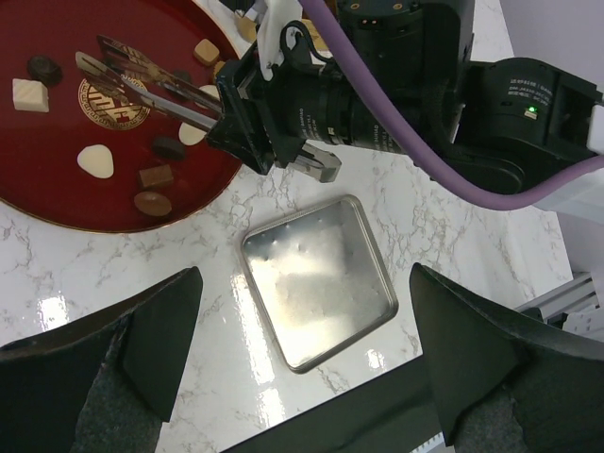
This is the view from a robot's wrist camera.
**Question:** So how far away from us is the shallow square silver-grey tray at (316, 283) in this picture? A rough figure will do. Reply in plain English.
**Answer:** Measured from the camera, the shallow square silver-grey tray at (316, 283) is 0.48 m away.

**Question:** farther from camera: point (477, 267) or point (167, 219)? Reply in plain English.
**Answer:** Seen from the camera, of point (477, 267) and point (167, 219) the further one is point (477, 267).

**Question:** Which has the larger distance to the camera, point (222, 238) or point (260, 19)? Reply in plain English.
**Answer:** Between point (260, 19) and point (222, 238), the one that lies farther from the camera is point (222, 238).

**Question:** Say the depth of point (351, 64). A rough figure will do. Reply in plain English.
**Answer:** The distance from the camera to point (351, 64) is 0.14 m.

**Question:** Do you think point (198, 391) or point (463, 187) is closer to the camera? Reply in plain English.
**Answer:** From the camera's viewpoint, the closer of point (198, 391) and point (463, 187) is point (463, 187).

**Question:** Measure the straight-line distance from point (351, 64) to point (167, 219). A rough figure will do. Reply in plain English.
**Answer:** Between point (351, 64) and point (167, 219), the distance is 0.31 m.

